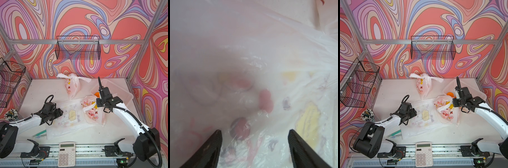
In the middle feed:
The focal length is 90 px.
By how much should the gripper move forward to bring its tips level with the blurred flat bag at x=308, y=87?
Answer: Roughly 7.3 centimeters.
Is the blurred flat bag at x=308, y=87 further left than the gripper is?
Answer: nope
